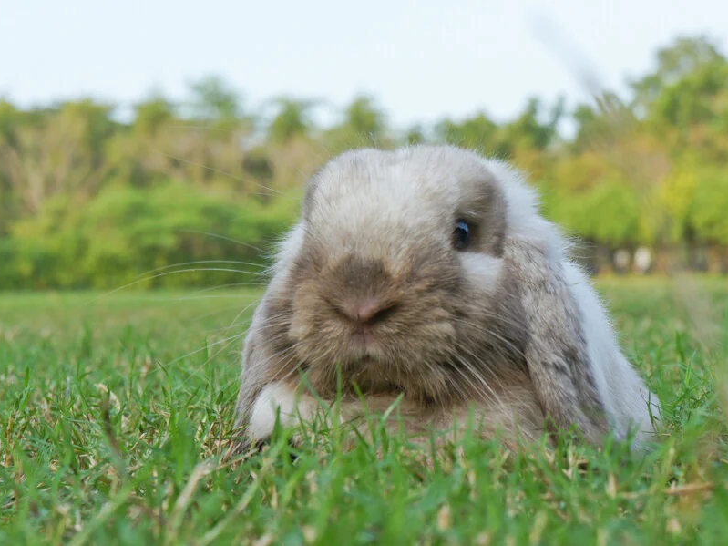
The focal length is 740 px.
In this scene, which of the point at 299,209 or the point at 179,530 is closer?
the point at 179,530

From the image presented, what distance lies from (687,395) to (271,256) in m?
1.69

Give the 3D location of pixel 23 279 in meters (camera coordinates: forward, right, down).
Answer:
(30.12, -13.99, 0.26)

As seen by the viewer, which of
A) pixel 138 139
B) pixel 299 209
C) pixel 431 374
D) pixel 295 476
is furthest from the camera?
pixel 138 139

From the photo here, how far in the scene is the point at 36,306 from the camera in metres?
14.0

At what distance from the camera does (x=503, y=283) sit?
242 cm

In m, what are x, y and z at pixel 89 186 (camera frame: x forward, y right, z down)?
(40.86, -15.26, -4.82)

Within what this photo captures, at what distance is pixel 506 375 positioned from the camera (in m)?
2.39

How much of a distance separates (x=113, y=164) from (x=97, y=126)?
2826 mm

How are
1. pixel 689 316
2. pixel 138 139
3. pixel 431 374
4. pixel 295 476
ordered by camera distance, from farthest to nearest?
1. pixel 138 139
2. pixel 431 374
3. pixel 295 476
4. pixel 689 316

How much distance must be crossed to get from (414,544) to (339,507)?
0.21m

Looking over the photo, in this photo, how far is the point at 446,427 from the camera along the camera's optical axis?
2.35 meters

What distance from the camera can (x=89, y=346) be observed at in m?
4.95

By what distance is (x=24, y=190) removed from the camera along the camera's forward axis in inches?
1619

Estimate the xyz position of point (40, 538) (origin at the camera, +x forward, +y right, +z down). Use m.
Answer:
(1.58, -0.70, 0.57)

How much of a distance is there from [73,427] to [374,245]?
4.23 feet

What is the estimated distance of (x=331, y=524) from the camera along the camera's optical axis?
4.93 feet

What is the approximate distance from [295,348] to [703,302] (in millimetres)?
1340

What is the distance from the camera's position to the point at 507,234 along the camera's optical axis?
262 centimetres

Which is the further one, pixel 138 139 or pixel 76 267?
pixel 138 139

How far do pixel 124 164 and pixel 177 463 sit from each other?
1564 inches

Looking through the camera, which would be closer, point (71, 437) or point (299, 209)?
point (71, 437)

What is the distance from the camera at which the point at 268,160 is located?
34.4 metres
